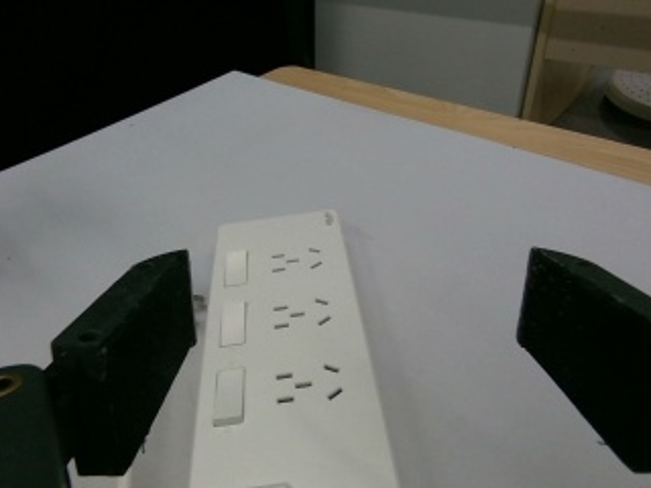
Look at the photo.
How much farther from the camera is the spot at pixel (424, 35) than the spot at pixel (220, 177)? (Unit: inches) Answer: Approx. 39.6 inches
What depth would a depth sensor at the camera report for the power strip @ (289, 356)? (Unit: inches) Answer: Approx. 8.7 inches
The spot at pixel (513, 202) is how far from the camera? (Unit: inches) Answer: Approx. 13.2 inches
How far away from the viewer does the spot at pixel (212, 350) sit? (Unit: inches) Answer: Approx. 9.0 inches
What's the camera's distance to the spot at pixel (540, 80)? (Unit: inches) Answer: Approx. 52.1 inches
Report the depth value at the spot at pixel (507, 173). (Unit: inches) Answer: Approx. 14.4 inches
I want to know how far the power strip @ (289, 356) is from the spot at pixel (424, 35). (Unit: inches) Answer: Approx. 56.4 inches
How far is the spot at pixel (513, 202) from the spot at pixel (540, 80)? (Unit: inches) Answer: Approx. 47.1 inches
